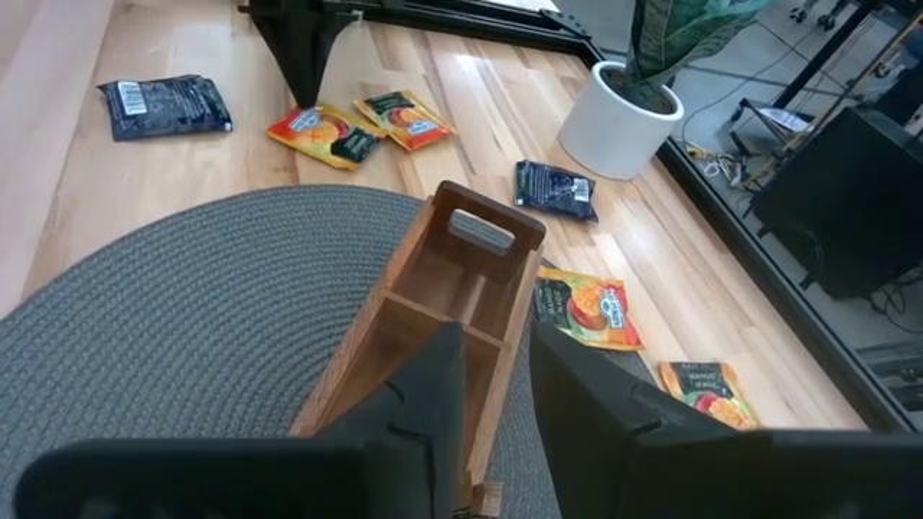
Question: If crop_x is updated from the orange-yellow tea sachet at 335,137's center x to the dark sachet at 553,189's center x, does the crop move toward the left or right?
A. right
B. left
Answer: A

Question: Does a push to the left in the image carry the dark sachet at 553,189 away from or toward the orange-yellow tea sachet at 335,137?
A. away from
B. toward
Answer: B

